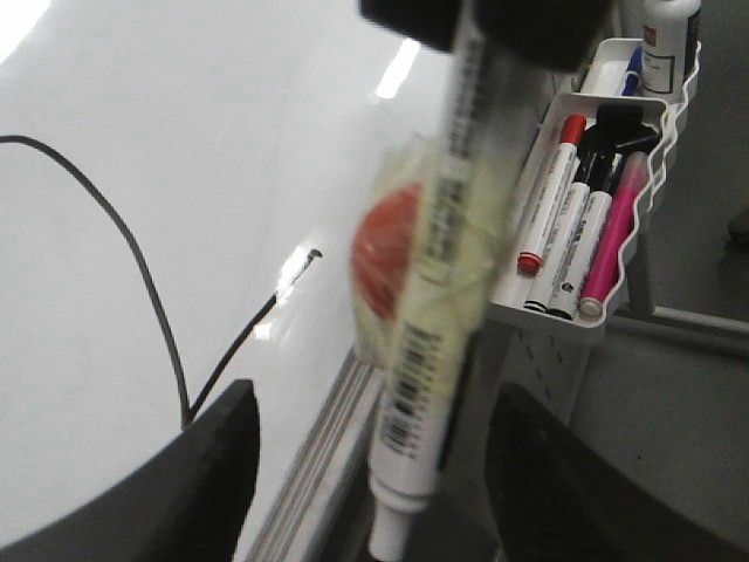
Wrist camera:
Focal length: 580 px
Which way is the marker located at (559, 172), left or right of the gripper jaws? I'd say right.
How far to go forward till I'm level with the marker located at (559, 172)? Estimated 327 mm.
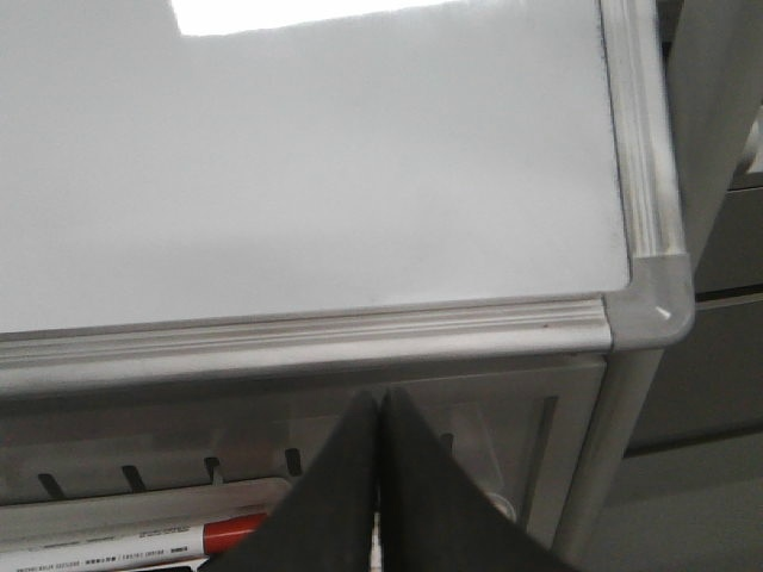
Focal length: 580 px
Which way is the marker located at (162, 545), left or right of the gripper jaws? I'd say left.
How far to go forward till I'm level with the marker located at (162, 545)? Estimated 130 mm.
